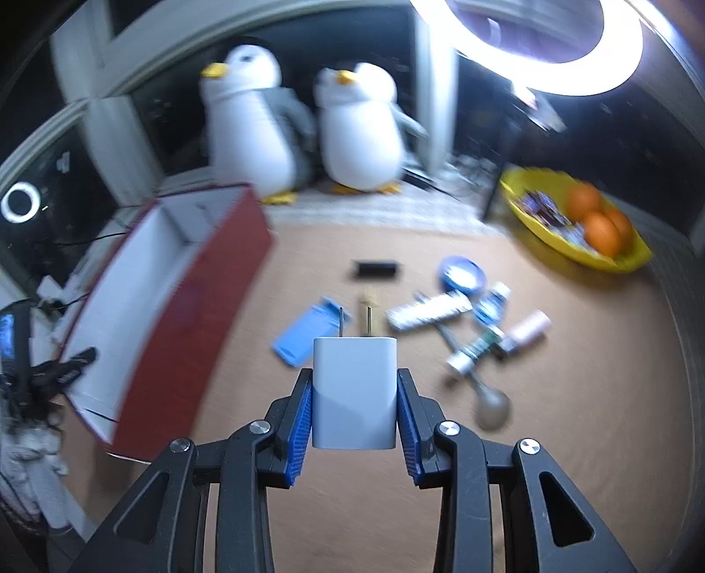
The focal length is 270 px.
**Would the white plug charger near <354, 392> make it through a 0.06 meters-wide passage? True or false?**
true

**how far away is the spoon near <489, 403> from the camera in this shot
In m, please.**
approximately 0.217 meters

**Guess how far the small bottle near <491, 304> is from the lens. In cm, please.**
approximately 26.5 centimeters

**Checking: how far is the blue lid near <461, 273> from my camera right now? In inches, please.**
approximately 11.4 inches

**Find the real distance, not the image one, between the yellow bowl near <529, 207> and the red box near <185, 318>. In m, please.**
approximately 0.447 meters

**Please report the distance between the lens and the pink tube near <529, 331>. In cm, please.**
approximately 23.6 centimeters

